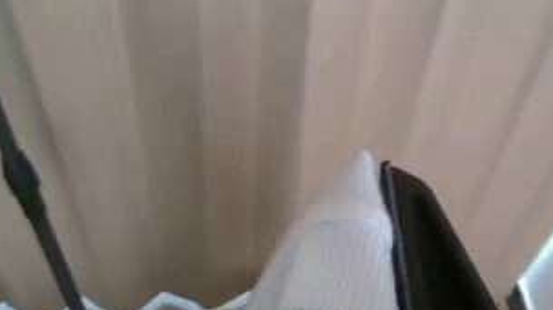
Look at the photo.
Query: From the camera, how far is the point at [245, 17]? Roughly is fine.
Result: approx. 869 mm
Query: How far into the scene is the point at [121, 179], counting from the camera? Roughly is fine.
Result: approx. 1121 mm
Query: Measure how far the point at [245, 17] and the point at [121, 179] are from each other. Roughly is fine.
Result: approx. 423 mm
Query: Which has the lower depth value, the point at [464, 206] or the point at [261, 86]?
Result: the point at [261, 86]
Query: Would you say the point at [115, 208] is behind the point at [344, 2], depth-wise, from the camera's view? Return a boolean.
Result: true
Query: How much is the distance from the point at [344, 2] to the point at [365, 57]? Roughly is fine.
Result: approx. 106 mm
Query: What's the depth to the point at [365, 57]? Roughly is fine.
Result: approx. 915 mm
